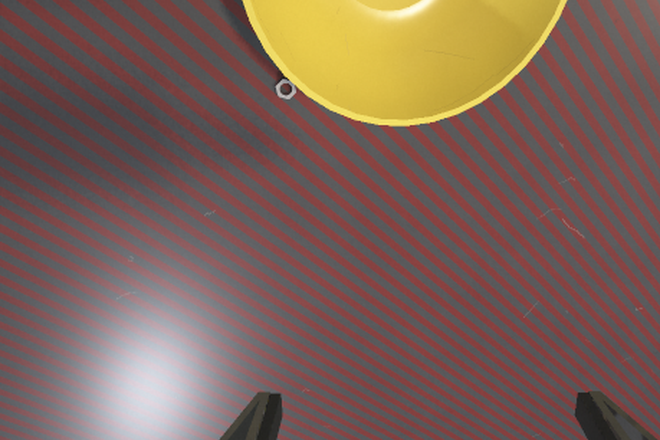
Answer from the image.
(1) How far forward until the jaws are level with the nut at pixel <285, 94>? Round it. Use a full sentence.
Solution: Depth-wise, along the approach, the nut at pixel <285, 94> lies in front of the fingers by 19 centimeters.
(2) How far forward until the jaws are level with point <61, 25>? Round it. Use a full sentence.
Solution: Depth-wise, along the approach, point <61, 25> lies in front of the fingers by 17 centimeters.
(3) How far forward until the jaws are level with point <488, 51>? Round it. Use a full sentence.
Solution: Depth-wise, along the approach, point <488, 51> lies in front of the fingers by 19 centimeters.
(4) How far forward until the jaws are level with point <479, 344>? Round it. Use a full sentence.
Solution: Depth-wise, along the approach, point <479, 344> lies in front of the fingers by 28 centimeters.
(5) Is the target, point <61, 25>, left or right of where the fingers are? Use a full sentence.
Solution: To line up with point <61, 25>, the gripper must shift left.
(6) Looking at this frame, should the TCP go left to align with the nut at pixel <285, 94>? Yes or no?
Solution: yes
